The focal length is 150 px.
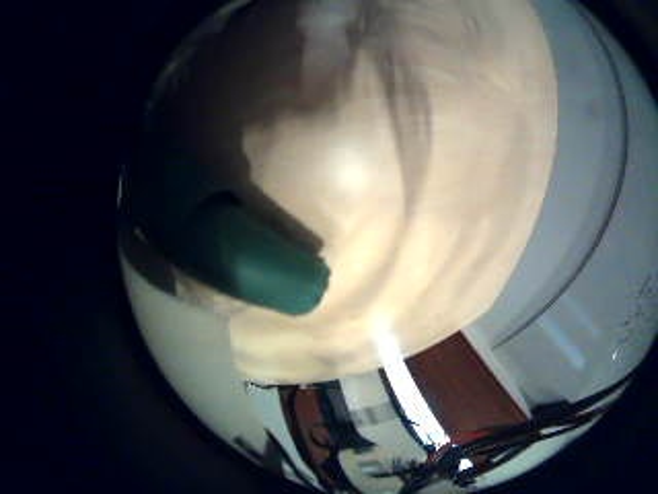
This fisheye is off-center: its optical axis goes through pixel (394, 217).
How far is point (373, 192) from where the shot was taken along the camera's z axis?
6.0 cm

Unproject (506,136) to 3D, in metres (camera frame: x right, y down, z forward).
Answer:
(0.069, -0.050, 0.075)

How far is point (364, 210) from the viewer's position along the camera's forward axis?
63 mm

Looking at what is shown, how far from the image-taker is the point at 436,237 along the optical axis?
0.290 feet

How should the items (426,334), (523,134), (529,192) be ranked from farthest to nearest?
(426,334) > (529,192) > (523,134)

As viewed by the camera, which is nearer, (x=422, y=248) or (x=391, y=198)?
(x=391, y=198)

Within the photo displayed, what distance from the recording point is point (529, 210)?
137 mm

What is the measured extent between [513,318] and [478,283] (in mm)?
1067

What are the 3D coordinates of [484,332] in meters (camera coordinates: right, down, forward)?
(0.788, 1.017, 1.036)

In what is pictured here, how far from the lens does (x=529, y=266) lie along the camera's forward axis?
0.604 m

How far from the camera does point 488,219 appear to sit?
103 mm

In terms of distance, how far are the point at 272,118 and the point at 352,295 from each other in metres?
0.093

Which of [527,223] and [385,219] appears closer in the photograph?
[385,219]

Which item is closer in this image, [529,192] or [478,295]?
[529,192]

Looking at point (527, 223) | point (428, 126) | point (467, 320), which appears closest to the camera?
point (428, 126)

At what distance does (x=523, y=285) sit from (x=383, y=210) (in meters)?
0.996

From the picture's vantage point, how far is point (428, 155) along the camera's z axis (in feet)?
0.203

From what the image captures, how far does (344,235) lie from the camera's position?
0.211ft

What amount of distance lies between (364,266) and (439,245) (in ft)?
0.152

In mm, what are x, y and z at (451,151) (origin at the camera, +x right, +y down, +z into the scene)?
(26, -30, 65)

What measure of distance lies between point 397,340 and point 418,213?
6.71 inches

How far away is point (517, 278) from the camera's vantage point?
0.689 metres

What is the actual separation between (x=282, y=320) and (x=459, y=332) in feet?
4.774
